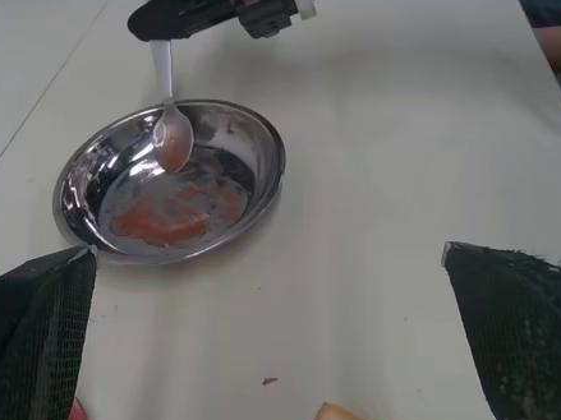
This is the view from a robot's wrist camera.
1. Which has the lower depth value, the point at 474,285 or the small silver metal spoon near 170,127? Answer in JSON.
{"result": "point at 474,285"}
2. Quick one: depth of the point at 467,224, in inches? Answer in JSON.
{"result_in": 10.8}
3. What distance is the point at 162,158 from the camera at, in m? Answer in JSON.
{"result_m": 0.331}
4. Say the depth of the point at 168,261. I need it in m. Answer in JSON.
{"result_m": 0.256}
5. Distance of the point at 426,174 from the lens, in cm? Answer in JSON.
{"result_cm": 30.3}
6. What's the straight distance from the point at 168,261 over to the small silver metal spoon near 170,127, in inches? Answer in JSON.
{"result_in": 4.5}
